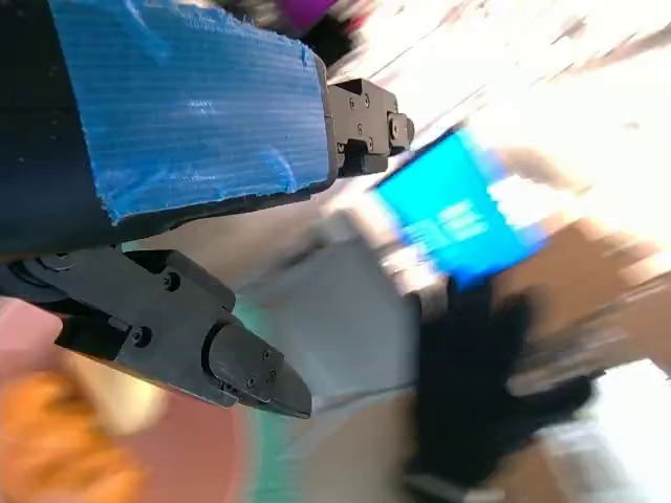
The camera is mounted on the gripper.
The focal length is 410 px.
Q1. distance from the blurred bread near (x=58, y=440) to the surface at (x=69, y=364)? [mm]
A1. 84 millimetres.

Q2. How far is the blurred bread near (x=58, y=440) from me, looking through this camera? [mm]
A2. 230 millimetres.

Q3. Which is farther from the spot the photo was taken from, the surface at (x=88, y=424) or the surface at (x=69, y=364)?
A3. The surface at (x=69, y=364).

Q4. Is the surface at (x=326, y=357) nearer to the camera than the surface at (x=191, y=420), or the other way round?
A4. The surface at (x=191, y=420).

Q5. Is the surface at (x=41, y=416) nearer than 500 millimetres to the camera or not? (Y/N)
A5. Y.

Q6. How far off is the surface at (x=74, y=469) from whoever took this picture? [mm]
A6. 228 millimetres.

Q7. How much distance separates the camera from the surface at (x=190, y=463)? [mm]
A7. 317 millimetres.

